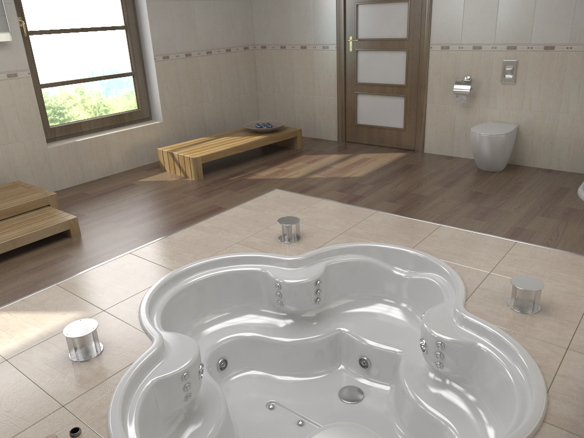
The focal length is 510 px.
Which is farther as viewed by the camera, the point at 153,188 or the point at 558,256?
the point at 153,188

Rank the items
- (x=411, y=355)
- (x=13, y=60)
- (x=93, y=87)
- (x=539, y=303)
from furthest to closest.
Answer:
(x=93, y=87) → (x=13, y=60) → (x=411, y=355) → (x=539, y=303)

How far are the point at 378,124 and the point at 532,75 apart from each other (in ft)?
5.32

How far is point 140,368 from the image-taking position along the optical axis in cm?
219

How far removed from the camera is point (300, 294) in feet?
9.80

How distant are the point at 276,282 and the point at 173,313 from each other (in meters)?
0.62

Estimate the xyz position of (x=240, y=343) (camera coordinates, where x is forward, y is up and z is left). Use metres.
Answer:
(3.08, -0.76, 0.31)

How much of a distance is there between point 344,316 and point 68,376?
166cm

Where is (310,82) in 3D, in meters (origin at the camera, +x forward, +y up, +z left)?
(5.86, 1.58, -0.21)

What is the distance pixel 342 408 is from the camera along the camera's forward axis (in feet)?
9.22

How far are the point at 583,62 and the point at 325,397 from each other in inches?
134

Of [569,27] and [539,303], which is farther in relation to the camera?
[569,27]

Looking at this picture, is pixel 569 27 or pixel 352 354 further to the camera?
pixel 569 27

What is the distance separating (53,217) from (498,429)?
121 inches

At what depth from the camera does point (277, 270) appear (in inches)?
122

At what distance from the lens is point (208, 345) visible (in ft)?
9.82

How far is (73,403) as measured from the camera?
6.63 ft

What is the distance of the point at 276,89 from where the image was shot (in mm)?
6202

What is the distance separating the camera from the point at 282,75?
6087 mm

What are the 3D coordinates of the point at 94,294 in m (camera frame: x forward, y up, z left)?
(2.82, -0.42, 1.10)

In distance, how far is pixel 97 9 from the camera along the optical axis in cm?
476

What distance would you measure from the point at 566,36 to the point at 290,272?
308 cm

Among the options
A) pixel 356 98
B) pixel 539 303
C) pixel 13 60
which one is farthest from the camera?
pixel 356 98
